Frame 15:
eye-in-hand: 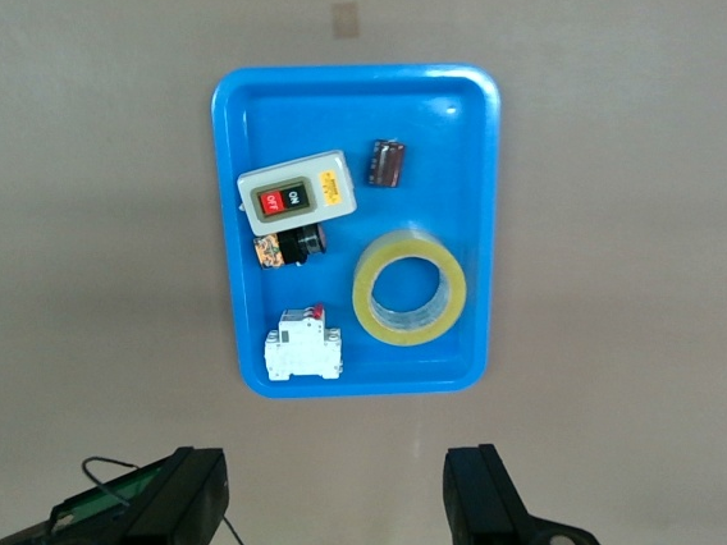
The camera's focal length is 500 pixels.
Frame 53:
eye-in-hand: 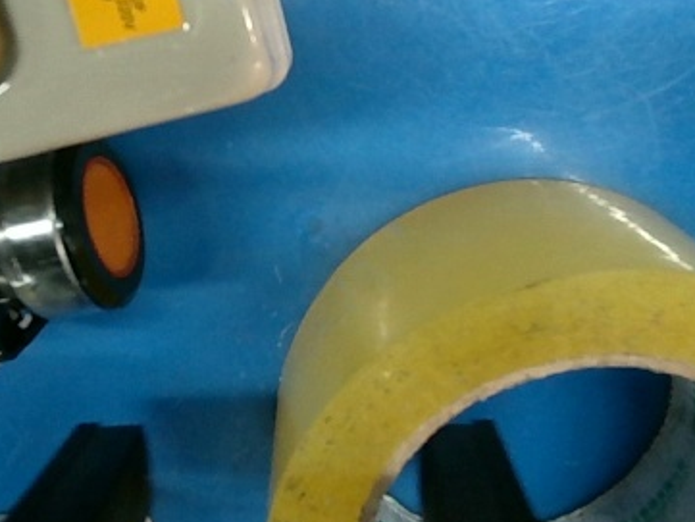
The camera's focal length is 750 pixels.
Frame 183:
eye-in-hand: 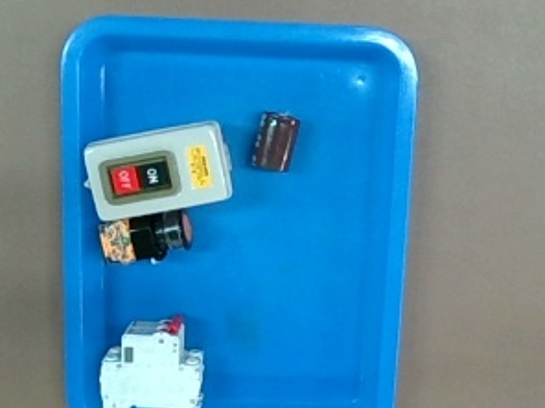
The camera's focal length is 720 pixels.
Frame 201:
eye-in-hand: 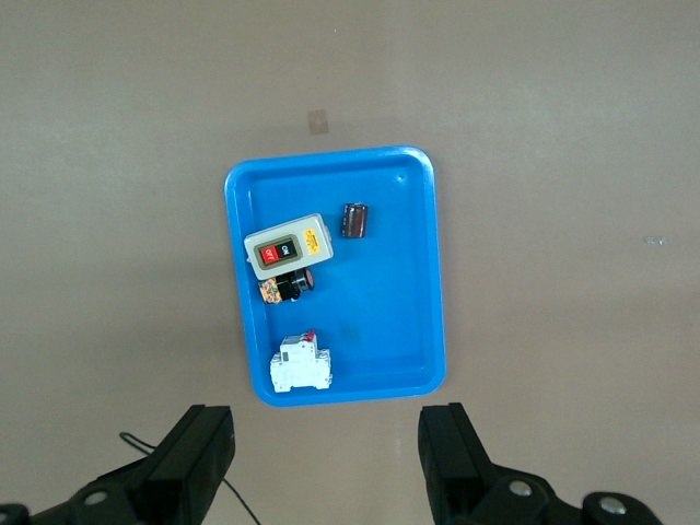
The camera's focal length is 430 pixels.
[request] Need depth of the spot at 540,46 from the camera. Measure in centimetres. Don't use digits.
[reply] Fifty-three centimetres.
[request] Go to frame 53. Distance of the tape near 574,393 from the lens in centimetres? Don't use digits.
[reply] Eighteen centimetres.
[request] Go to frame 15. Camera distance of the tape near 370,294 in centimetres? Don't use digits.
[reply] Forty-nine centimetres.
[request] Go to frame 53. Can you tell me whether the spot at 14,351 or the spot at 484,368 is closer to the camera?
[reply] The spot at 484,368.
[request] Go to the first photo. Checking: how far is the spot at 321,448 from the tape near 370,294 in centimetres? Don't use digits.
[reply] Twenty-two centimetres.
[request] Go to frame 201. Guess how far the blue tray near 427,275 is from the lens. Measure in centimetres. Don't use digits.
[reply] Fifty-six centimetres.
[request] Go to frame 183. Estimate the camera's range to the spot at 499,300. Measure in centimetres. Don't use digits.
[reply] Fifty-nine centimetres.
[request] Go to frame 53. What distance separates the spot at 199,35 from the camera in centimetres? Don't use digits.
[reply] Ten centimetres.
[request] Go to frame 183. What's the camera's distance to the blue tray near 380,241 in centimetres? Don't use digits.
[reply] Fifty-six centimetres.
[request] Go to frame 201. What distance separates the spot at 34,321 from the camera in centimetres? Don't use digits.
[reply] Fifty-nine centimetres.
